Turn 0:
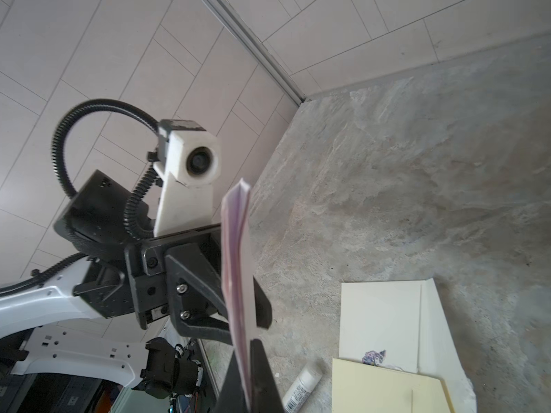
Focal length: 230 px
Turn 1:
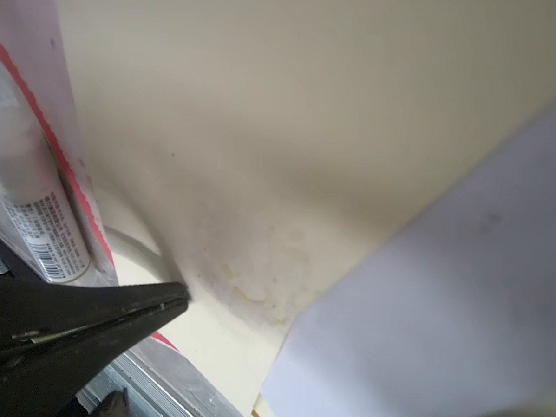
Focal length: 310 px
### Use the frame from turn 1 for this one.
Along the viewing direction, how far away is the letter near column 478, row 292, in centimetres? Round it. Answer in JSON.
{"result_cm": 6}

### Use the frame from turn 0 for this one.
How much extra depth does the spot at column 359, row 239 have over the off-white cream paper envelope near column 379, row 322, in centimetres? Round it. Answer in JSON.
{"result_cm": 8}

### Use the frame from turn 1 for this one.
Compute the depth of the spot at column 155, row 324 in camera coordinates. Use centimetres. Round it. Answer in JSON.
{"result_cm": 10}

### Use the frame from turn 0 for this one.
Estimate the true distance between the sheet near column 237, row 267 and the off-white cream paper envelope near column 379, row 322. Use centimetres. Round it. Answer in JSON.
{"result_cm": 31}

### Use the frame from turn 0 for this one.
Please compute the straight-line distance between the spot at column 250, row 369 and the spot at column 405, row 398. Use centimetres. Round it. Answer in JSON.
{"result_cm": 29}

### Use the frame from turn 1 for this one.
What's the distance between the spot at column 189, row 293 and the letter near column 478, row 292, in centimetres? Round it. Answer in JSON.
{"result_cm": 9}

